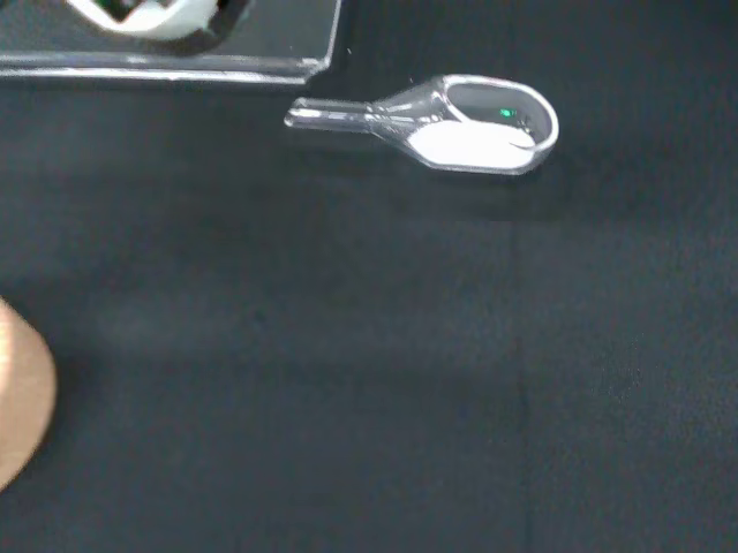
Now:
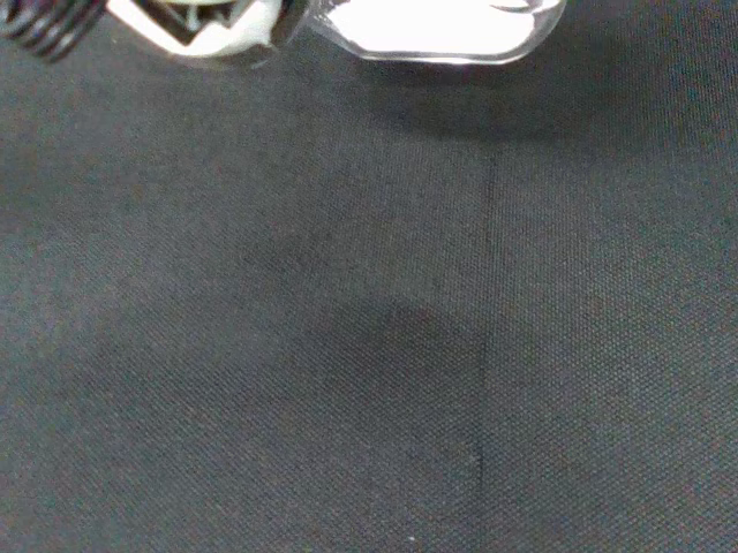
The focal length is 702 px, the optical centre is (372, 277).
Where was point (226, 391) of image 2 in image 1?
[373, 364]
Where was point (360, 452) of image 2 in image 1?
[456, 396]
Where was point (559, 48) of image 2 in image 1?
[552, 156]
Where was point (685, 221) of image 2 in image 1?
[631, 264]
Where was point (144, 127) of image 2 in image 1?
[292, 202]
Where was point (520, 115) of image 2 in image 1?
[532, 198]
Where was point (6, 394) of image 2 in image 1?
[235, 369]
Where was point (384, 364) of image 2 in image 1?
[464, 347]
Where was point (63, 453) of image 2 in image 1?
[279, 401]
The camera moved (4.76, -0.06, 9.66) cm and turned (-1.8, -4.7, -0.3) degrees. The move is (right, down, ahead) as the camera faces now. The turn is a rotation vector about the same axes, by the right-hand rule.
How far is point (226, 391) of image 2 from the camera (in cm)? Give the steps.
In image 1: (373, 364)
Lens distortion: small
With the camera's turn undone = (373, 364) rotated by (1.8, 4.7, 0.3) degrees = (430, 342)
Disparity in x = 430 − 226 = 204 px
Pixels from centre = 430 − 372 = 58 px
Depth = (focal length × move right − pixels from centre × move ahead) ÷ disparity = (702 × 4.76 − 58 × 9.66) ÷ 204 = (3341.52 − 560.28) ÷ 204 = 2781.24 ÷ 204 = 13.6 cm
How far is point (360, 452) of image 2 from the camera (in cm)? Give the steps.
In image 1: (456, 396)
Lens distortion: small
With the camera's turn undone = (456, 396) rotated by (1.8, 4.7, 0.3) degrees = (514, 375)
Disparity in x = 514 − 360 = 154 px
Pixels from centre = 514 − 372 = 142 px
Depth = (focal length × move right − pixels from centre × move ahead) ÷ disparity = (702 × 4.76 − 142 × 9.66) ÷ 154 = (3341.52 − 1371.72) ÷ 154 = 1969.8 ÷ 154 = 12.8 cm
